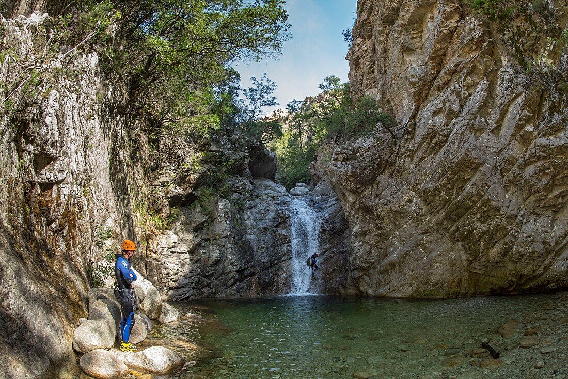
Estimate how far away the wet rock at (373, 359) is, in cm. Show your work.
Opposite edges: (366, 360), (382, 358)
Actual span ≈ 36.3 cm
Apparent span = √((382 - 366)² + (360 - 358)²) = 16 px
Focal length ≈ 340 px
Depth = focal length × actual span / apparent span = 340 × 36.3 / 16 = 771.4 cm
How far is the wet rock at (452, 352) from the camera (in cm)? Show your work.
Opposite edges: (444, 352), (458, 351)
Actual span ≈ 30.7 cm
Apparent span = √((458 - 444)² + (352 - 351)²) = 14 px
Depth = focal length × actual span / apparent span = 340 × 30.7 / 14 = 745.6 cm
